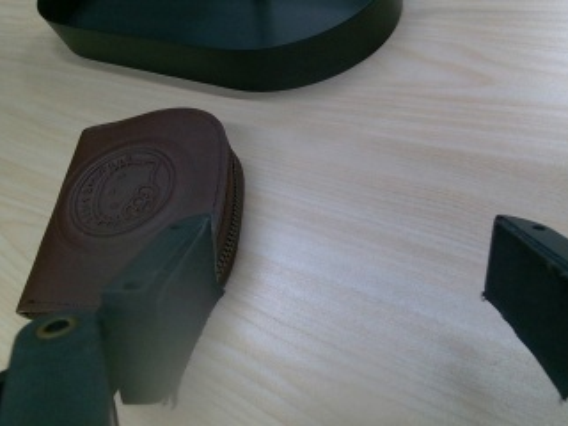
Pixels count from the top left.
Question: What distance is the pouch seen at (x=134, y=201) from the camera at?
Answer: roughly 17.2 cm

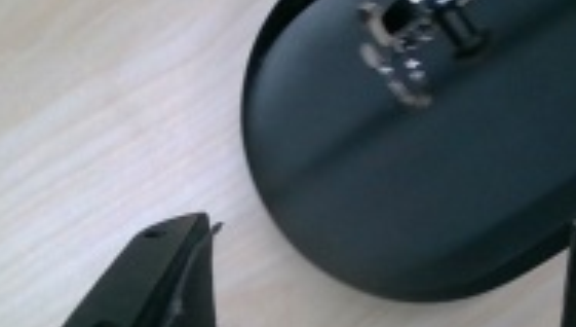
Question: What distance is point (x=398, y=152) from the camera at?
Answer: roughly 29.9 cm

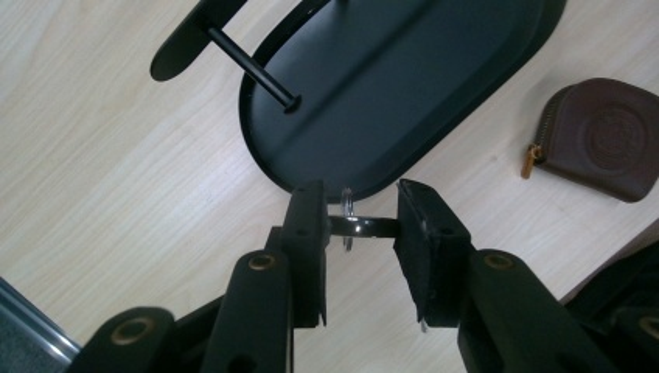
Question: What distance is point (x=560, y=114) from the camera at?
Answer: roughly 27.4 cm

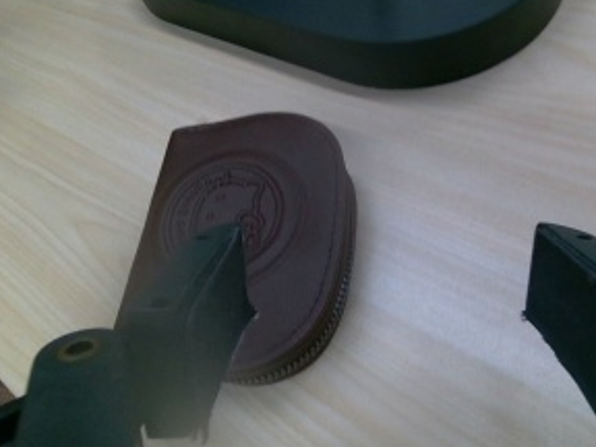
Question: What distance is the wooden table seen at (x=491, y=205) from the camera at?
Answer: roughly 17.3 cm

